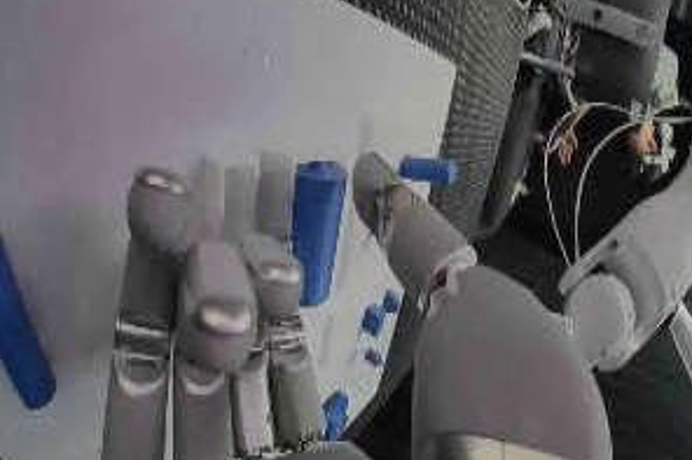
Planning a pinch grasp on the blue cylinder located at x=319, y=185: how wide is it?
I'd say 2.2 cm.
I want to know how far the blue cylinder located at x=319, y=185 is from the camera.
Looks like 14.2 cm.
